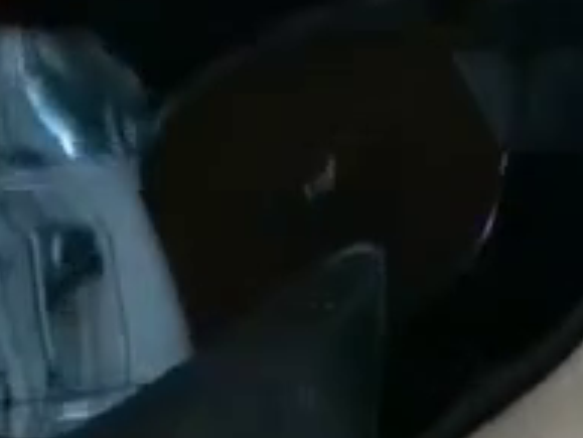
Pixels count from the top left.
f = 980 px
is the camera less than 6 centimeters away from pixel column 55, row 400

No.

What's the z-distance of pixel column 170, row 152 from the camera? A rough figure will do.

It's roughly 13 centimeters from the lens.

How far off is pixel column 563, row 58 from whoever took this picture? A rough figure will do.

Pixel column 563, row 58 sits about 12 centimeters away.

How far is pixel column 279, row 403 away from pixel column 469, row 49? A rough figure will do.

About 7 centimeters apart.

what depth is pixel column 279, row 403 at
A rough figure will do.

Maybe 7 centimeters.

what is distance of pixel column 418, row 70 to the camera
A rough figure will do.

The depth is 13 centimeters.

